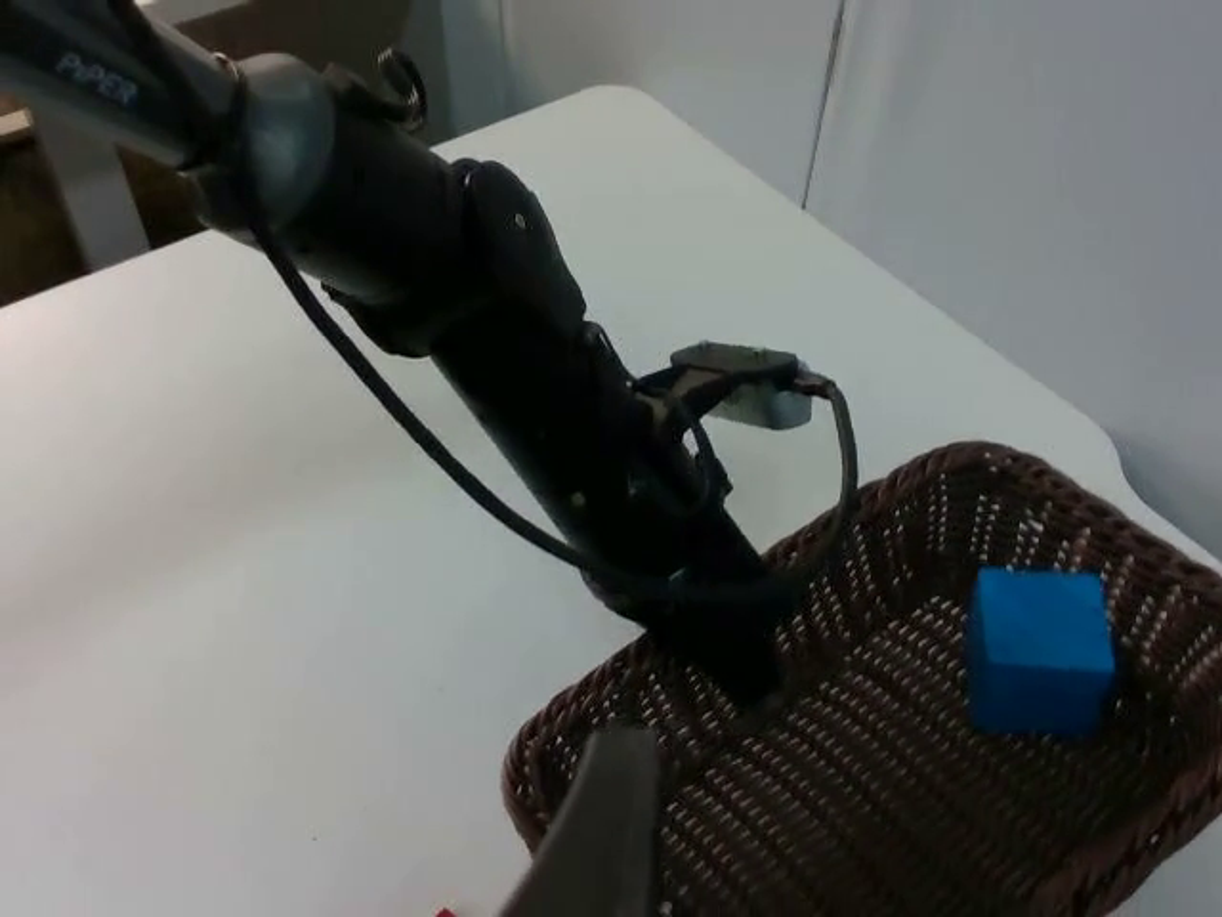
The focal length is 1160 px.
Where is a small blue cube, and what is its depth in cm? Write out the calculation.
Position in the image: (1041, 660)
Endpoints: (1036, 733), (1045, 572)
Size in pixels = sqrt((1045 - 1036)^2 + (733 - 572)^2) = 161 px
Actual size: about 7.6 cm
Distance from the camera = focal length * actual size / size in pixels = 1160 * 7.6 / 161 = 54.8 cm
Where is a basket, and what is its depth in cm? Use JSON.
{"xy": [854, 797], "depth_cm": 53.4}
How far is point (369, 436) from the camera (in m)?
0.681
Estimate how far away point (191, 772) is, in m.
0.542
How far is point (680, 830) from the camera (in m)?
0.520
